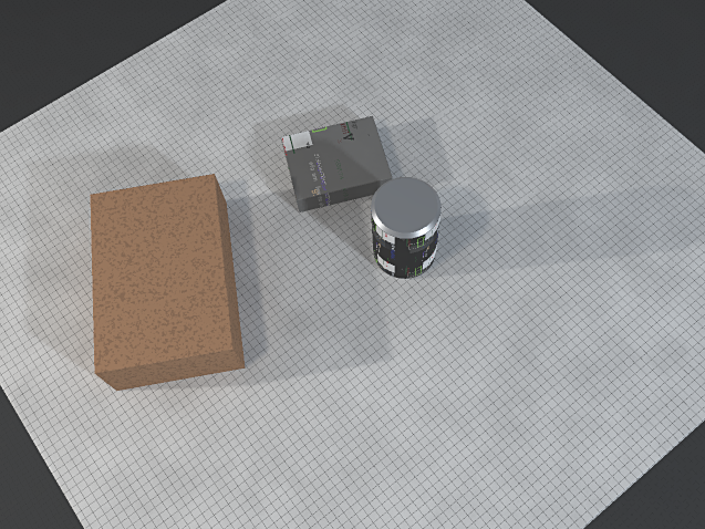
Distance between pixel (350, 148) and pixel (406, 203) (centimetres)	16.0
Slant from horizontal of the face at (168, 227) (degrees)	0
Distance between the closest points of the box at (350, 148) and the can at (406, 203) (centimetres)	4.8
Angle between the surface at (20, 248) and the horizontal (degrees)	0
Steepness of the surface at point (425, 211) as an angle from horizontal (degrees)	0
